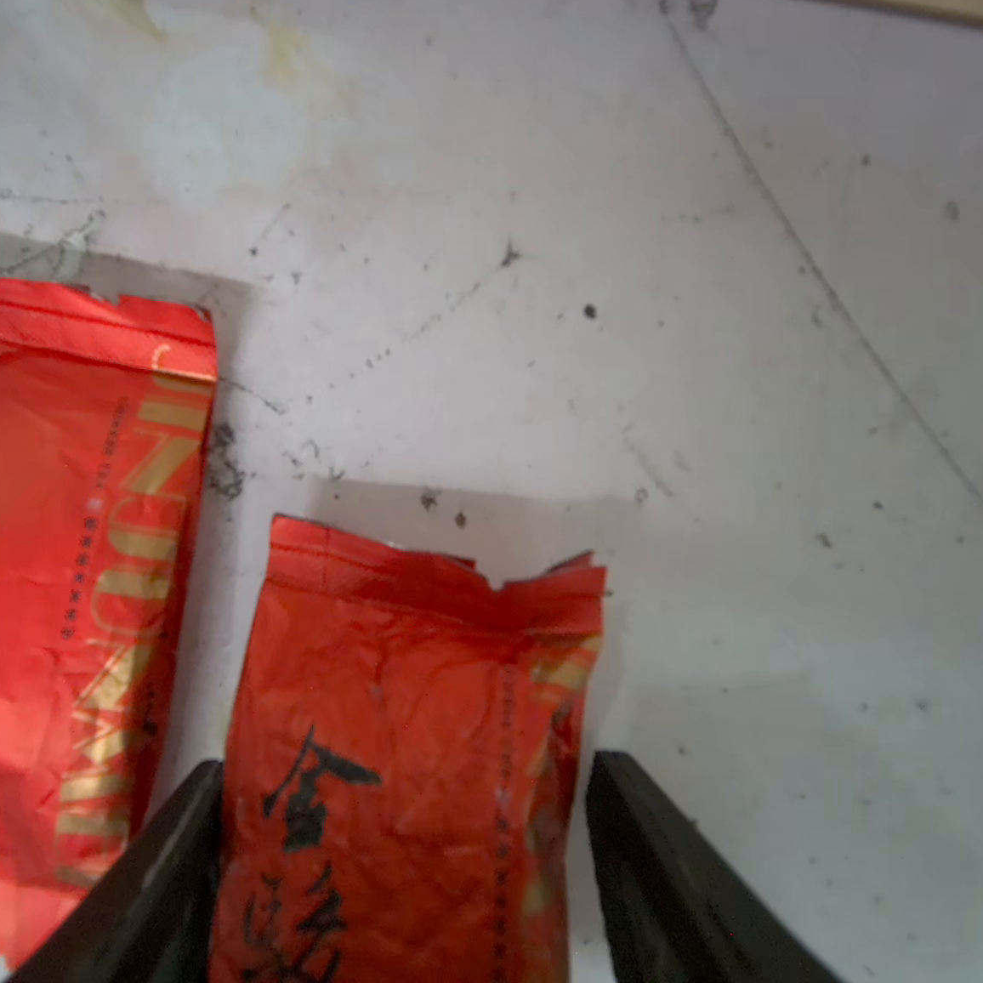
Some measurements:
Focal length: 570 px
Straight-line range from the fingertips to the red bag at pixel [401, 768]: 0.9 in.
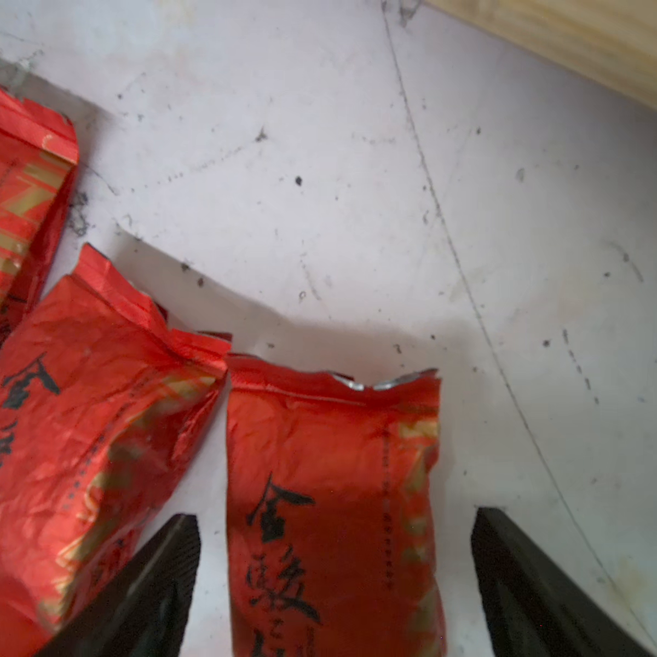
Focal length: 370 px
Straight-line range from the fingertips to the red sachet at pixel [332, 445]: 0.9 in.
